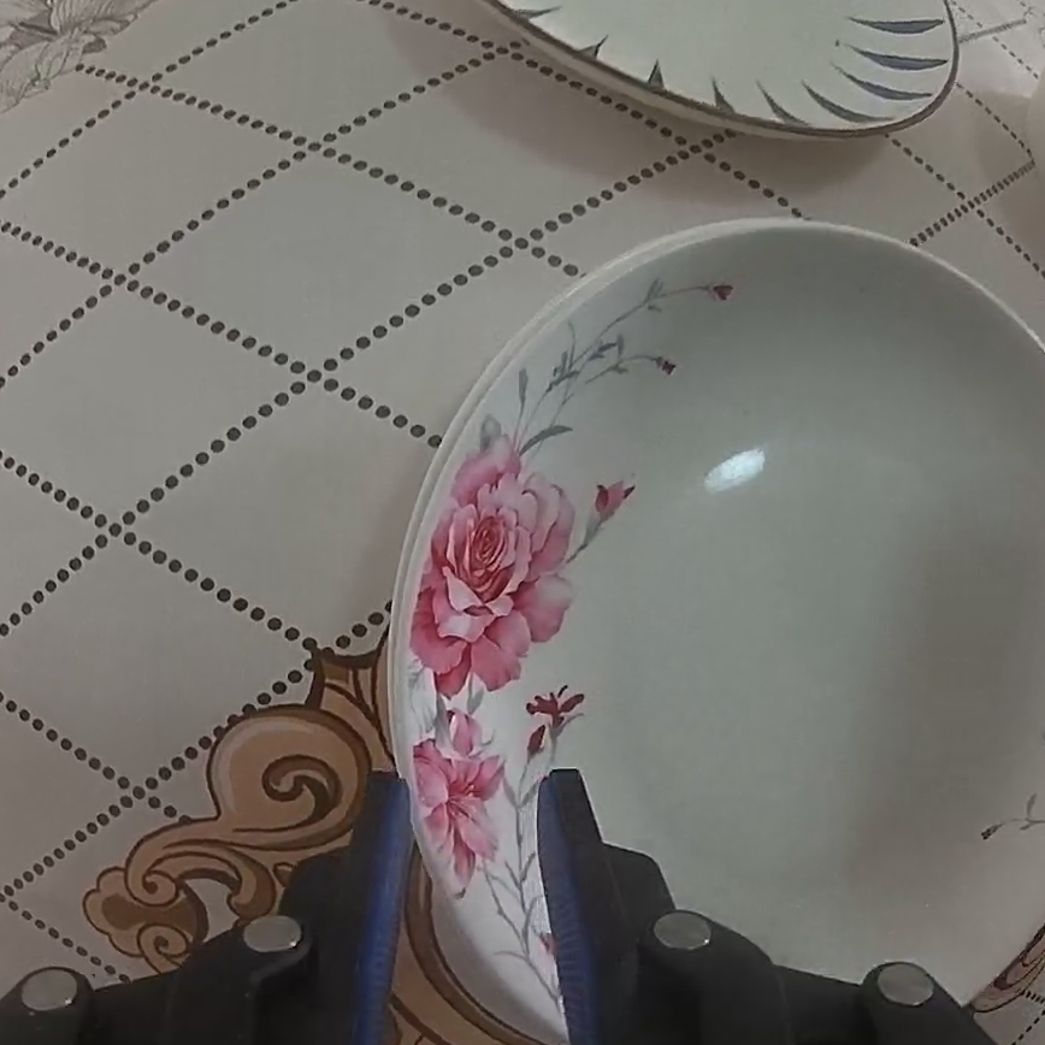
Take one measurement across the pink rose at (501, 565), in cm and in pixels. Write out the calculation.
True size: about 4.1 cm
Opposite edges: (471, 677), (527, 471)
Size in pixels = sqrt((527 - 471)^2 + (677 - 471)^2) = 213 px
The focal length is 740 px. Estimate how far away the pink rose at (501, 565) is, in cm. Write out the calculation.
Distance = focal length * true size / size in pixels = 740 * 4.1 / 213 = 14.2 cm
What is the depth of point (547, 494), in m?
0.144
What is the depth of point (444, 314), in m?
0.174
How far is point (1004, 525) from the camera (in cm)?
15.7
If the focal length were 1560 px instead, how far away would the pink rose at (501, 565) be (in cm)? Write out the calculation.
Distance = focal length * true size / size in pixels = 1560 * 4.1 / 213 = 30.0 cm
